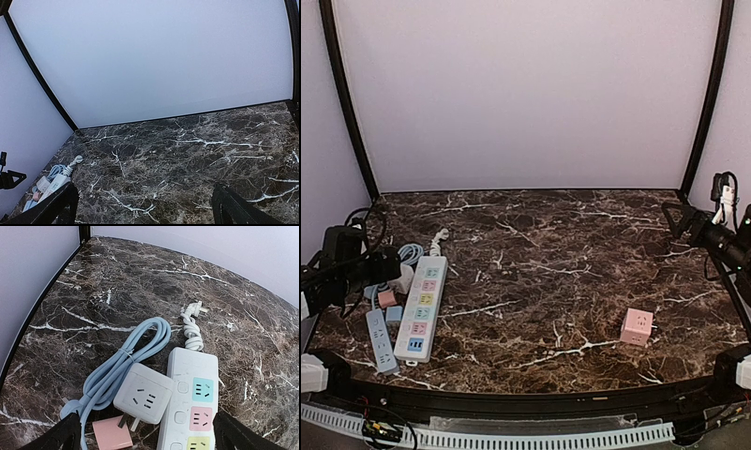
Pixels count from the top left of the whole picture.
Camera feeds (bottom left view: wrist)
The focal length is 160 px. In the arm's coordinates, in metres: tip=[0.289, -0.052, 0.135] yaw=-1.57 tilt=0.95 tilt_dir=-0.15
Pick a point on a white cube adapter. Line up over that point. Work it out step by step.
White cube adapter: at (142, 398)
Where the gripper would land: (132, 422)
Gap right in the picture ≈ 0.007 m
Gap up in the picture ≈ 0.028 m
Picture right, in the arm's axes = (cos(yaw), sin(yaw)) = (cos(-1.57), sin(-1.57)) = (0.001, -1.000)
Picture up, in the arm's axes = (-sin(yaw), cos(yaw)) = (1.000, 0.001)
Move = gap right · picture right + gap up · picture up = 0.007 · (0.001, -1.000) + 0.028 · (1.000, 0.001) = (0.028, -0.007) m
New position = tip + move = (0.289, -0.052) + (0.028, -0.007) = (0.317, -0.059) m
Distance to move = √(0.028² + (-0.007)²) = 0.029 m
Lined up before moving (within 0.02 m)? 0.029 ≥ 0.02, so no
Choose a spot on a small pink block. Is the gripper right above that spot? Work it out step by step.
Small pink block: at (111, 433)
Where the gripper would land: (132, 422)
Gap right in the picture ≈ -0.026 m
Gap up in the picture ≈ -0.015 m
Picture right, in the arm's axes = (cos(yaw), sin(yaw)) = (cos(-1.57), sin(-1.57)) = (0.001, -1.000)
Picture up, in the arm's axes = (-sin(yaw), cos(yaw)) = (1.000, 0.001)
Move = gap right · picture right + gap up · picture up = -0.026 · (0.001, -1.000) + (-0.015) · (1.000, 0.001) = (-0.015, 0.026) m
New position = tip + move = (0.289, -0.052) + (-0.015, 0.026) = (0.274, -0.026) m
Distance to move = √((-0.015)² + 0.026²) = 0.030 m
Lined up (within 0.02 m)? 0.030 ≥ 0.02, so no
